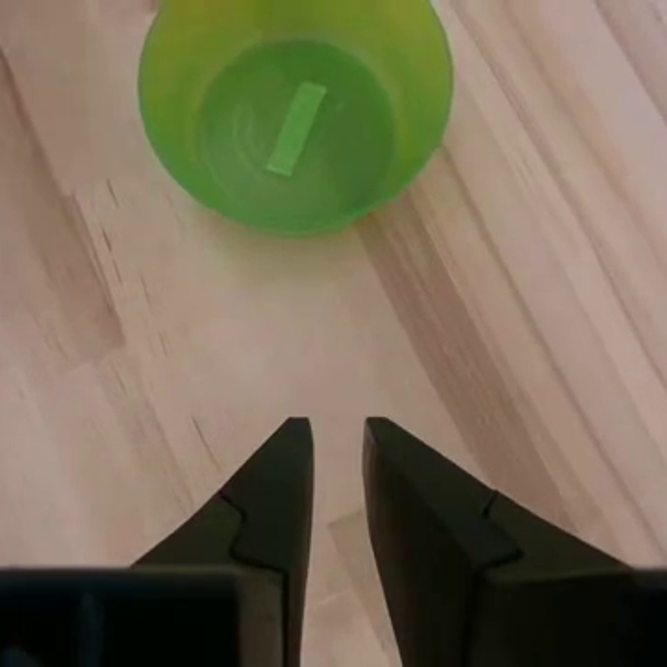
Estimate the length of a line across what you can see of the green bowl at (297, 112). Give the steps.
True size ≈ 12.0 cm
Edges: (143, 117), (447, 117)
Size in the image = 447 - 143 = 304 px
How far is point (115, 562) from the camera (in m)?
0.252
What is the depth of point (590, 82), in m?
0.274
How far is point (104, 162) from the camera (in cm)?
27.4
